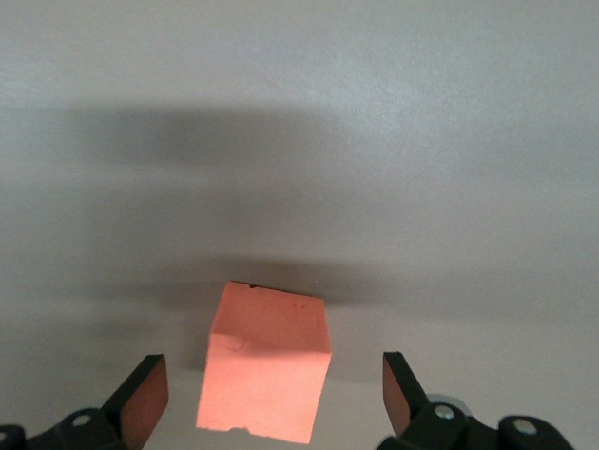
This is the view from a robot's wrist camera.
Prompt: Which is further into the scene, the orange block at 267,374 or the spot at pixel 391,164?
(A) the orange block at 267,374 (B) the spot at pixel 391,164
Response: (B) the spot at pixel 391,164

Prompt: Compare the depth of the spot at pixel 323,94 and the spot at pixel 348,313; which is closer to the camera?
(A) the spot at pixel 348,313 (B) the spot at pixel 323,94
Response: (B) the spot at pixel 323,94

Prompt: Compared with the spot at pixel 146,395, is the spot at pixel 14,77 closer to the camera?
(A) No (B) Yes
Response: (A) No

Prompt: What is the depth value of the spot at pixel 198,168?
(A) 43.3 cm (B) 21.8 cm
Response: (B) 21.8 cm

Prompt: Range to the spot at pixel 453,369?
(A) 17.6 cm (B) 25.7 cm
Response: (B) 25.7 cm

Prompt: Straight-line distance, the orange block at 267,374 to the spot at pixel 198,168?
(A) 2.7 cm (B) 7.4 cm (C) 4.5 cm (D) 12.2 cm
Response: (D) 12.2 cm

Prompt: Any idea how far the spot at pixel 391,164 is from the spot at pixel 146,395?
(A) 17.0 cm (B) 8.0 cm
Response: (A) 17.0 cm

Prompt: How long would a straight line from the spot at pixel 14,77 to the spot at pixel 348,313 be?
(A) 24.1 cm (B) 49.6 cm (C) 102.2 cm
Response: (A) 24.1 cm

